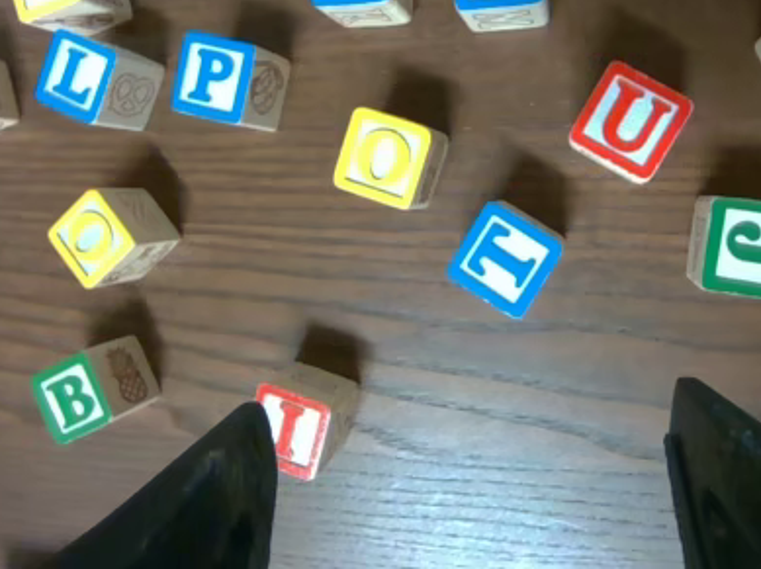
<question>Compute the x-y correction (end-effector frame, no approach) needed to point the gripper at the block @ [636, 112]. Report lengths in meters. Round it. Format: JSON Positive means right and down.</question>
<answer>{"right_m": 0.06, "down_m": -0.02}</answer>
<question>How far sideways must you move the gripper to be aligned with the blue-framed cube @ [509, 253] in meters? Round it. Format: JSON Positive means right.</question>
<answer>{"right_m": 0.02}</answer>
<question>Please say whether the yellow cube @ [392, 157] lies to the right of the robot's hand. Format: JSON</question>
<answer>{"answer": false}</answer>
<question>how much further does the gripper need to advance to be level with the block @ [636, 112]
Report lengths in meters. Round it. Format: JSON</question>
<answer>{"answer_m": 0.13}</answer>
